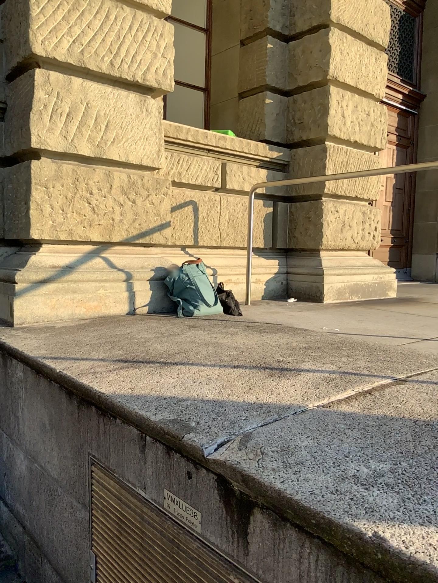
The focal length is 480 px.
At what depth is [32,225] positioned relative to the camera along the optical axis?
9.05 feet

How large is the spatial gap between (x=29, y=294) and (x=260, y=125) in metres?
2.92

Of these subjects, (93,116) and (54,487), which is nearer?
(54,487)

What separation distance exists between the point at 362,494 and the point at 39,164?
2.47 metres

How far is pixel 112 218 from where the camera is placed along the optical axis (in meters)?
3.06

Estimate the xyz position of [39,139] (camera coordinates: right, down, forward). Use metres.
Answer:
(-1.01, -0.82, 2.72)

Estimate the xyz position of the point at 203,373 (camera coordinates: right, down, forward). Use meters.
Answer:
(-0.05, 0.31, 1.67)

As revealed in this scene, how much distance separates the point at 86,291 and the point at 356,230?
2888mm

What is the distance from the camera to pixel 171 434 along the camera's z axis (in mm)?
1235

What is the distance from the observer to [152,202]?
3262 mm

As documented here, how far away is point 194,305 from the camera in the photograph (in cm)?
306

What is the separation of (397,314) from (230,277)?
146 cm

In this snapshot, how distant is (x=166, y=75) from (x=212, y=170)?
105 cm

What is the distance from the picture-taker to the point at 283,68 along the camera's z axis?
4.59 meters

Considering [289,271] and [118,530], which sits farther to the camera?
[289,271]

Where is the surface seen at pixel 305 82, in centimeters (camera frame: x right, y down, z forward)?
(82, -191, 455)

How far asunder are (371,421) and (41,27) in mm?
2644

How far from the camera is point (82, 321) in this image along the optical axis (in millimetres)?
2693

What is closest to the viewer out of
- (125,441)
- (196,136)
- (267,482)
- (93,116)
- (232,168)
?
(267,482)

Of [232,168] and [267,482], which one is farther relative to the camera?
[232,168]

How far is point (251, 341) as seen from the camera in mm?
2174

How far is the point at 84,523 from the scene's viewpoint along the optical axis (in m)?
1.98

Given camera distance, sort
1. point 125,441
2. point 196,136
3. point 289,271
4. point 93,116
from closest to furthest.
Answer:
point 125,441, point 93,116, point 196,136, point 289,271
